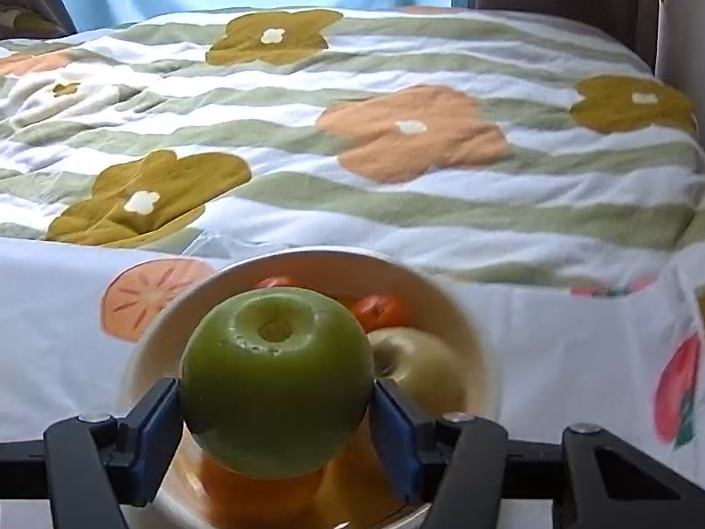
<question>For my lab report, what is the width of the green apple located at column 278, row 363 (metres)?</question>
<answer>0.044 m</answer>
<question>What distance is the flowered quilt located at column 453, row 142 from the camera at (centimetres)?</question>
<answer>81.6 cm</answer>
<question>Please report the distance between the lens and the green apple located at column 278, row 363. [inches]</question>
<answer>4.8 in</answer>
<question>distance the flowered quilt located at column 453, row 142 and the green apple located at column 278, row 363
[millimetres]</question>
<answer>765 mm</answer>
